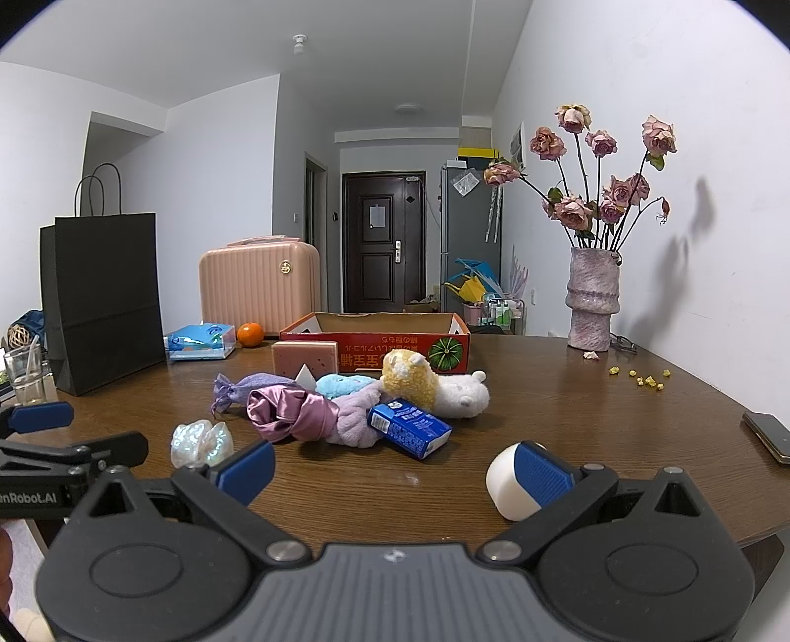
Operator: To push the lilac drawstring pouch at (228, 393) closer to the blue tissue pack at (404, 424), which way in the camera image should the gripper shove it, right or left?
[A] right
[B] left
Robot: A
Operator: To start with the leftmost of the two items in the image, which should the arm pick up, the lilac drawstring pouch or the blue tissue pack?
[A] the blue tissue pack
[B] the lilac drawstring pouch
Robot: B
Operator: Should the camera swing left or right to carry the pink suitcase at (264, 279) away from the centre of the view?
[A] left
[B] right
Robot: B
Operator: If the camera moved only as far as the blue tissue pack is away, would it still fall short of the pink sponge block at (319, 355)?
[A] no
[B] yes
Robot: B
